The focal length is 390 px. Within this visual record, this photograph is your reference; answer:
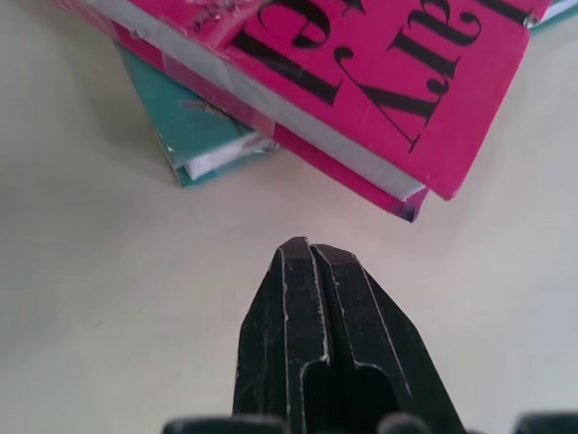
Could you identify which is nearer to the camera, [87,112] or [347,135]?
[347,135]

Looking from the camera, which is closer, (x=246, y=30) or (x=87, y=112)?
(x=246, y=30)

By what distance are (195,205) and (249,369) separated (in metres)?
0.12

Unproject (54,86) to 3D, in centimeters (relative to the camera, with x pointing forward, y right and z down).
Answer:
(17.0, -10.5, -5.9)

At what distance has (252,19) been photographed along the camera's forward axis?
0.13m

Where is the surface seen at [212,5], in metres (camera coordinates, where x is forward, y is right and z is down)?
(0.129, -0.026, -0.071)

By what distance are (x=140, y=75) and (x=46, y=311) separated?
10.2cm

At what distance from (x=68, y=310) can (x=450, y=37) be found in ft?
0.59

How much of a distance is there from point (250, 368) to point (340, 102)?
9.3 centimetres

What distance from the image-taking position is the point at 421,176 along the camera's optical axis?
0.12 metres

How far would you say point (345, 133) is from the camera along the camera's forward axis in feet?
0.41

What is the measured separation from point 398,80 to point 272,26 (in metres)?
0.05

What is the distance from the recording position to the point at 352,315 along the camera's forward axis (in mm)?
66

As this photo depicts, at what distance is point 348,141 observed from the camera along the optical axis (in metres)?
0.13

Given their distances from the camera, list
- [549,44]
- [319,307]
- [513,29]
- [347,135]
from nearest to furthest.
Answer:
1. [319,307]
2. [347,135]
3. [513,29]
4. [549,44]

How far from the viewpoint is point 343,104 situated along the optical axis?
12.7 centimetres

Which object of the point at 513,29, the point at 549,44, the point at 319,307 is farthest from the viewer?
the point at 549,44

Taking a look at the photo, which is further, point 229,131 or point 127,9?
point 229,131

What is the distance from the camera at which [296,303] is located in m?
0.07

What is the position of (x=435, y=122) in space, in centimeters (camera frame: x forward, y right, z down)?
(13.1, 4.9, -3.1)

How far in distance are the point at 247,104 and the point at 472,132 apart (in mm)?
78

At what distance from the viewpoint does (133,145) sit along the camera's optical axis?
17.4cm

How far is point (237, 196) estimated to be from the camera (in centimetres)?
17.6
